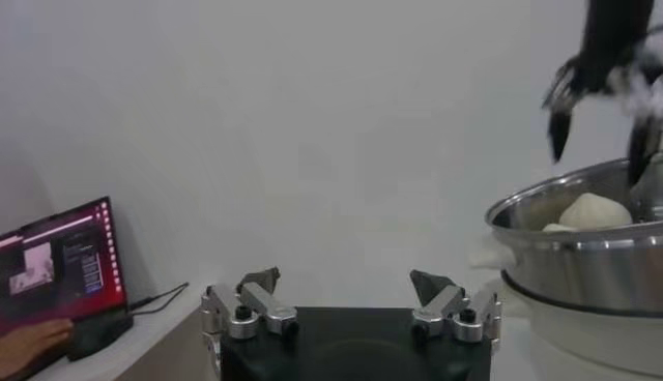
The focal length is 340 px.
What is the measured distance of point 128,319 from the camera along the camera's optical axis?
59.1cm

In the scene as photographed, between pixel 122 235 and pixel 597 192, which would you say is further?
pixel 122 235

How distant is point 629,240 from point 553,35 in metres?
0.54

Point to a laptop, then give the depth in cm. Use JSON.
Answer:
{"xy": [62, 264], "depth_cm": 72.2}

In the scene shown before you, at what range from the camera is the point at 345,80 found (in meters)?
0.68

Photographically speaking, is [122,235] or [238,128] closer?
[238,128]

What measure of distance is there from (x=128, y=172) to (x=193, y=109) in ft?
0.68

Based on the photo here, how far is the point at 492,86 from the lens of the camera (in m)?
0.65

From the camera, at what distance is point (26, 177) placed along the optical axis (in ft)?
2.56

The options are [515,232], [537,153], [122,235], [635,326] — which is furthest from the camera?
[122,235]

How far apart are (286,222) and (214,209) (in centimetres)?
15.9

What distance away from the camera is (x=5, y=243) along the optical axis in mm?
745

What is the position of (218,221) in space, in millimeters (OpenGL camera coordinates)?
(-248, -63, -734)

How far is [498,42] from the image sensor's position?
643 mm

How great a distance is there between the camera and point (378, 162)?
2.248 feet

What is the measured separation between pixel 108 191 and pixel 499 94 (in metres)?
0.85

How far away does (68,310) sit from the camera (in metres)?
0.70

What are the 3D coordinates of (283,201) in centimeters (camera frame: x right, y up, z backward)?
(-10.4, -1.9, -71.3)
